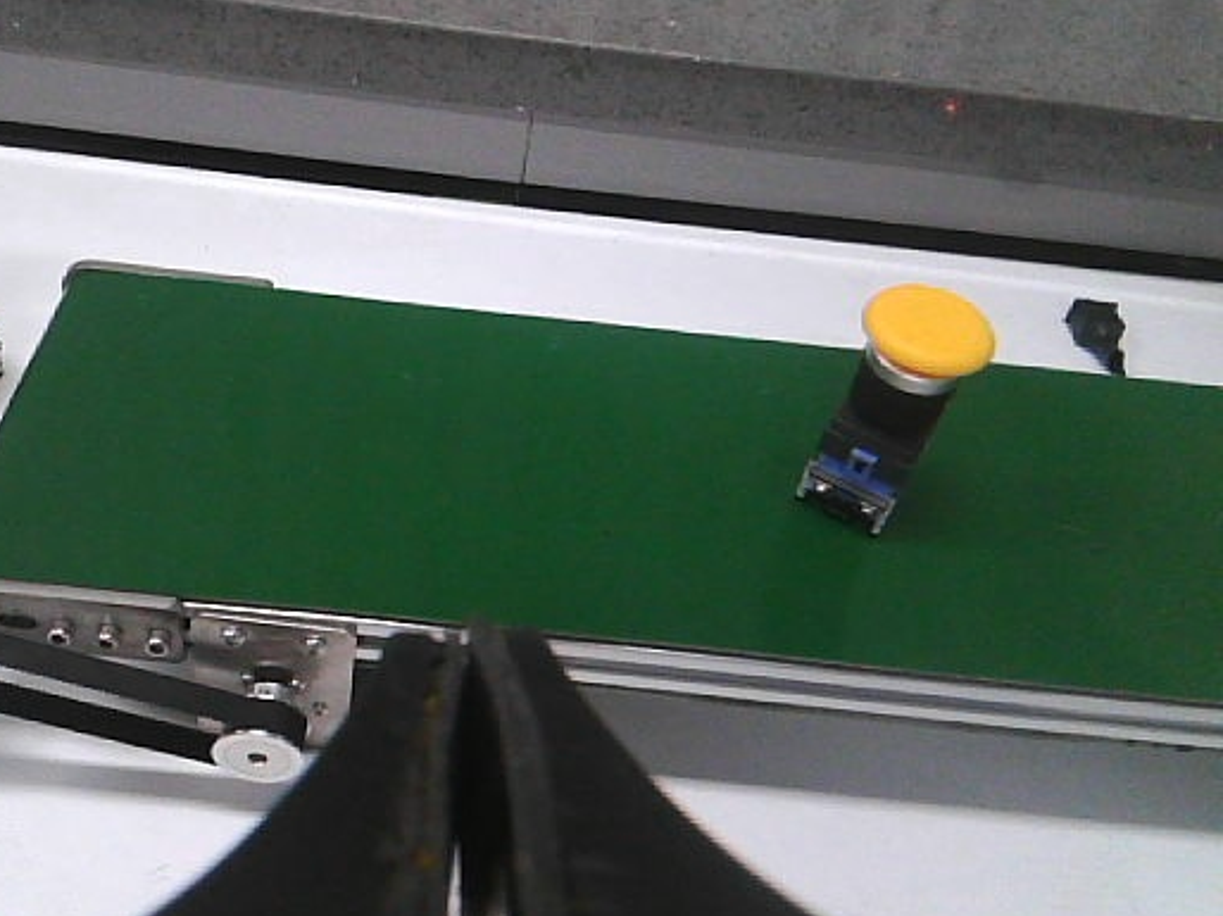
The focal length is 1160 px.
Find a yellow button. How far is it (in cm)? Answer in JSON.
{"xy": [929, 331], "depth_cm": 33.8}
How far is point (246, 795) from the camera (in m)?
0.38
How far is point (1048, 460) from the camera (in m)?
0.41
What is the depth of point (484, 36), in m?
0.55
